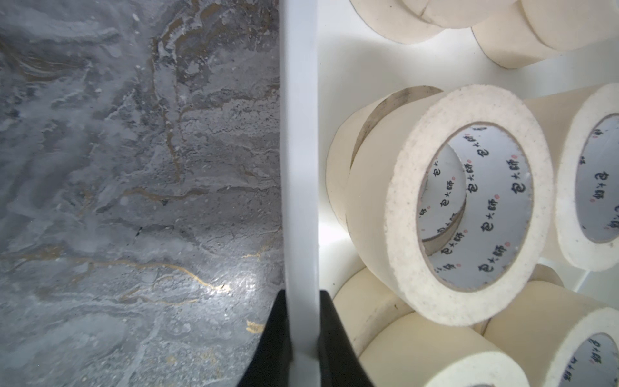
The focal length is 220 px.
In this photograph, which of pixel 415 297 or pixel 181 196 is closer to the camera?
pixel 415 297

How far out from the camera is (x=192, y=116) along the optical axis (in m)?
0.135

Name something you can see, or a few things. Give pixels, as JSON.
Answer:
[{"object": "storage box", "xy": [299, 150]}]

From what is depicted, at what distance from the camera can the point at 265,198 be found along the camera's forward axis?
0.150 metres

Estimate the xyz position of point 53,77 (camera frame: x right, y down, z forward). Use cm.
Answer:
(-13.3, -5.2, 11.4)

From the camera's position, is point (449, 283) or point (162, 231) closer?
point (449, 283)

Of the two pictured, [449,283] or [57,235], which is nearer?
[449,283]

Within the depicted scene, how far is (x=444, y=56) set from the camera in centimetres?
15.9

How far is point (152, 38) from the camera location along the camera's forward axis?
125 millimetres

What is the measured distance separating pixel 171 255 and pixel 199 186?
0.044 meters

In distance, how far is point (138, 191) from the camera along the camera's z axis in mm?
129

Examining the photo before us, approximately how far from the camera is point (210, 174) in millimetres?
140

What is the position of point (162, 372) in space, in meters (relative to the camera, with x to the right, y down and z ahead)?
(-0.092, 0.116, 0.140)

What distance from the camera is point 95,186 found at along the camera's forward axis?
123 millimetres

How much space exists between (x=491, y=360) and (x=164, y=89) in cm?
22.3

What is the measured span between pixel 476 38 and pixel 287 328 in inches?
8.65

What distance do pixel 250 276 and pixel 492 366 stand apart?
0.464ft

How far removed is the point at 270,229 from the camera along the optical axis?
0.153 meters
